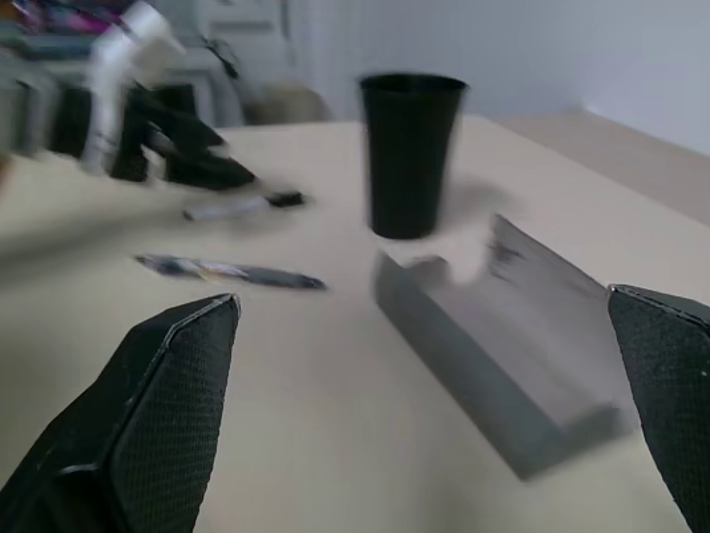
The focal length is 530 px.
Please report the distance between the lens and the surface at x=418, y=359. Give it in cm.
28.9

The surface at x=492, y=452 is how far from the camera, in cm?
23.1

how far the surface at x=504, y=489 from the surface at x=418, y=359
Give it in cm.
9.0

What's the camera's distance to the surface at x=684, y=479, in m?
0.074

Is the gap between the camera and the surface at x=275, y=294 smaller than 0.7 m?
yes

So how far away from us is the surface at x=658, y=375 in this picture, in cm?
8.1

